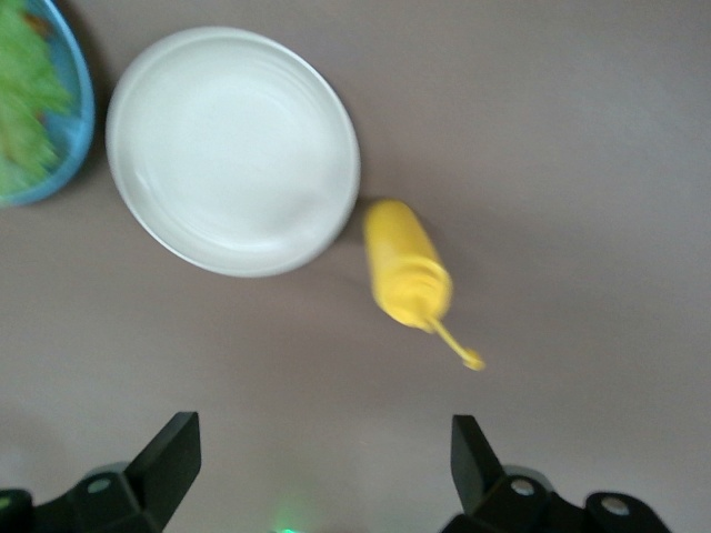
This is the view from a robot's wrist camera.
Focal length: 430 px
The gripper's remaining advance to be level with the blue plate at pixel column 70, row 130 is 0.197 m.
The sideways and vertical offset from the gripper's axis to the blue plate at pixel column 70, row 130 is 0.217 m left and 0.148 m up.
